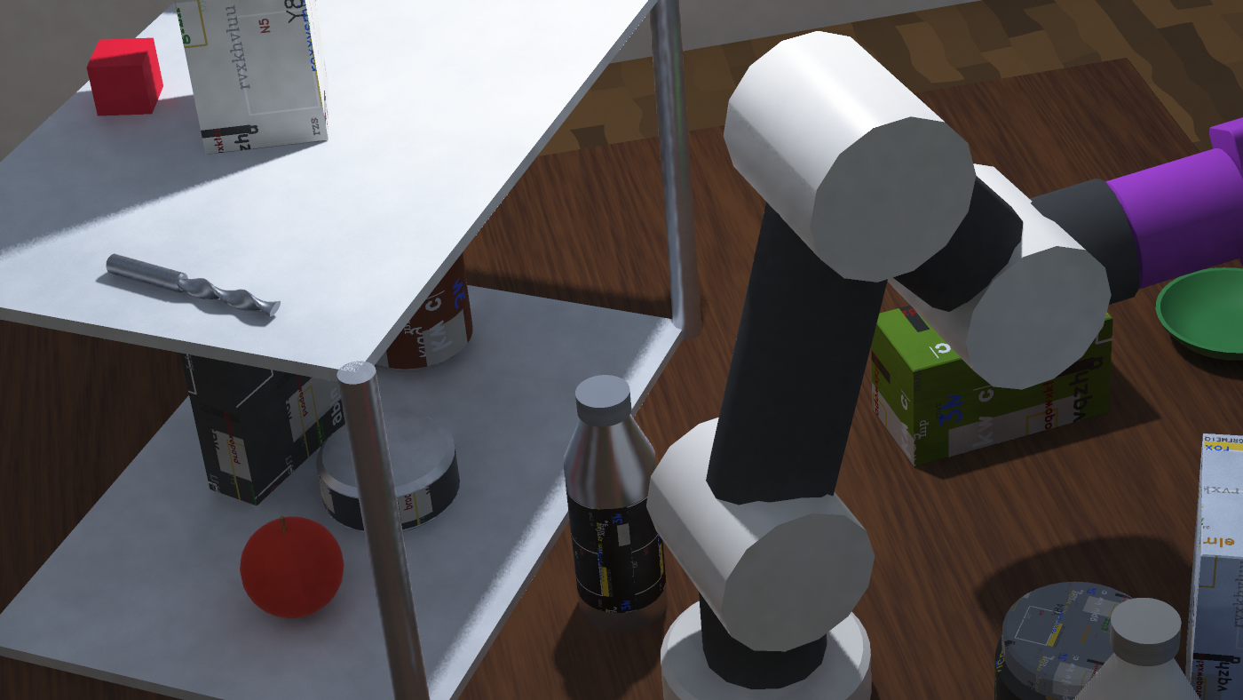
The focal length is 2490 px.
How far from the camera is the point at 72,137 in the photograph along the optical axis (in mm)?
1413

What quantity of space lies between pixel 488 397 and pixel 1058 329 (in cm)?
43.2

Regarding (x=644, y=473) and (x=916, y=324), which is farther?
(x=916, y=324)

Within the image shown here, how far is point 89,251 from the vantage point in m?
1.313

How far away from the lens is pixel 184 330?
1247mm

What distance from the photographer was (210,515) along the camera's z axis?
153.0 centimetres

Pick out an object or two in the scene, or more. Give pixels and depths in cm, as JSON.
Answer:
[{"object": "can", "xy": [412, 466], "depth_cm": 149.8}]

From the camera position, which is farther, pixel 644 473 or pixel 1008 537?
pixel 1008 537

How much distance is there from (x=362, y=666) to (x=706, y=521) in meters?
0.249

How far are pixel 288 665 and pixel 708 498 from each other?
28.8 centimetres

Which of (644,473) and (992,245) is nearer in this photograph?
(992,245)

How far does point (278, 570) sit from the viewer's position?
1412 millimetres

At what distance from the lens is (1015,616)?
1231mm

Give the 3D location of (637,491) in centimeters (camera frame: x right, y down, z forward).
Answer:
(0.9, 7.8, 137.3)

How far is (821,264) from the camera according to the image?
1.194m

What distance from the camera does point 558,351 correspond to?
1.644 m

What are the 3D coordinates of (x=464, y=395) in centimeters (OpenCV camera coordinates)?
(-10.2, 3.0, 161.1)

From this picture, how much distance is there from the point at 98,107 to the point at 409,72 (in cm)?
17.9
